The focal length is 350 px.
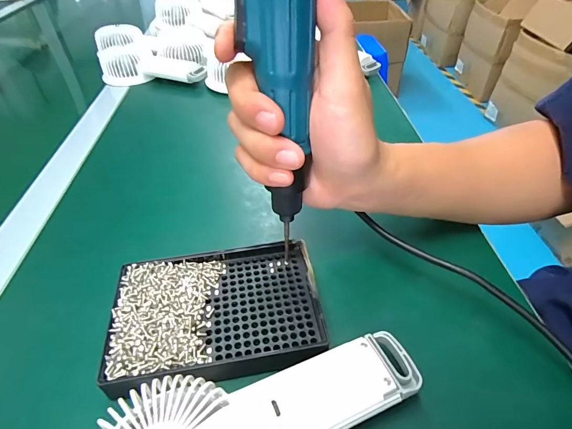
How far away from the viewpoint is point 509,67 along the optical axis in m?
1.62

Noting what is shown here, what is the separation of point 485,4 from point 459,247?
210.7 centimetres

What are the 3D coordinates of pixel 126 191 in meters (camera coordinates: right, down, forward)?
(-0.167, -0.024, 0.361)

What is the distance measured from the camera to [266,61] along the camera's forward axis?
178 mm

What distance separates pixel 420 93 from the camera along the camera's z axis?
2.13 m

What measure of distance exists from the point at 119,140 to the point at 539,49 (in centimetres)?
178.9

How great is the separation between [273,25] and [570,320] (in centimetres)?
32.4

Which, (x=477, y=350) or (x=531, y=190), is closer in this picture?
(x=477, y=350)

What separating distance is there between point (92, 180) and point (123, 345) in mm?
219

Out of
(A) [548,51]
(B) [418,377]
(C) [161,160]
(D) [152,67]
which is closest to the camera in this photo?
(B) [418,377]

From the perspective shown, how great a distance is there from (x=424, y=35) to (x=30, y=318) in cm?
273.0

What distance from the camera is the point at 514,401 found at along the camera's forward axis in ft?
0.67

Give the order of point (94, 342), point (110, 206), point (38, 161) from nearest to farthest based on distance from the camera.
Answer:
point (94, 342), point (110, 206), point (38, 161)

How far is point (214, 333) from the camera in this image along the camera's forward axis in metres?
0.23

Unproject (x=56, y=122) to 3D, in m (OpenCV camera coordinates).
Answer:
(-1.064, -0.425, 1.603)

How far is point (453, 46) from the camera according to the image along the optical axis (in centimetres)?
217.8

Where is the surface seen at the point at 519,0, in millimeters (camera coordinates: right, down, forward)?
(1120, -1027, 1657)

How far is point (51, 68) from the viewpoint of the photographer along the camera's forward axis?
1.47m

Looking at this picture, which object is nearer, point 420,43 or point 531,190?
point 531,190

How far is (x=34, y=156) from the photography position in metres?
1.58

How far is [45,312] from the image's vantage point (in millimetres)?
268

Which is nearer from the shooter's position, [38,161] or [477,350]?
[477,350]

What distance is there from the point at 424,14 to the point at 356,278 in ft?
8.55
